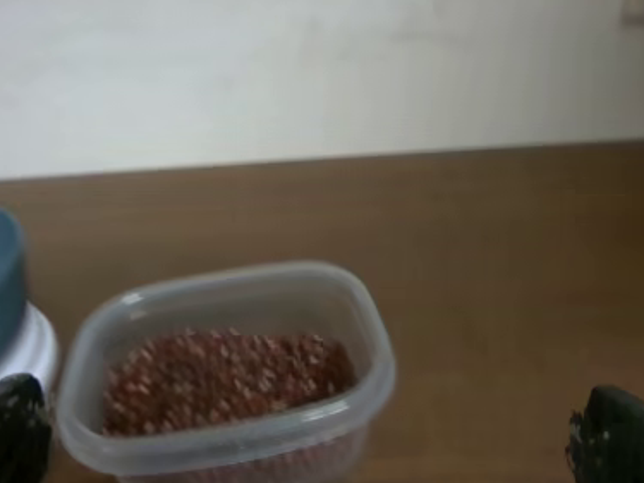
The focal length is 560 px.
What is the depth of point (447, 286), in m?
0.429
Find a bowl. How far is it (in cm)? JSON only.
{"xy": [248, 461], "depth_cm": 23.6}
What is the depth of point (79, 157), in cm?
64.1
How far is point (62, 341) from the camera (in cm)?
40.1
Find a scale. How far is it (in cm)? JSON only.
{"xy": [31, 358], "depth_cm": 34.6}
